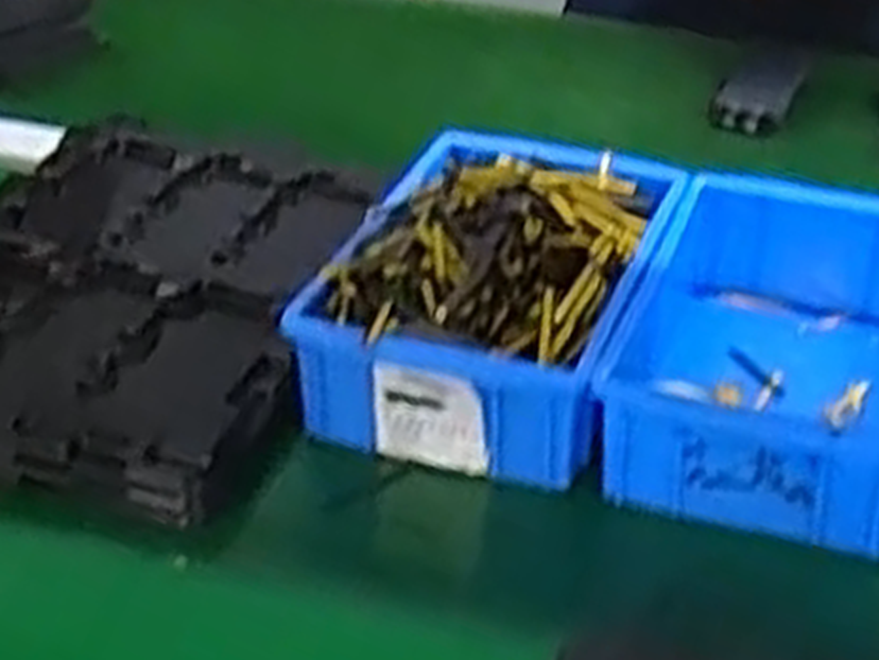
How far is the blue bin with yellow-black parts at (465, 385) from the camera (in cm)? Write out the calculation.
Endpoints: (524, 138), (408, 463)
Real size ≈ 16.2 cm
Size in the image = sqrt((524 - 408)^2 + (463 - 138)^2) = 345 px
Focal length ≈ 1510 px
Depth = focal length * real size / size in the image = 1510 * 16.2 / 345 = 70.9 cm
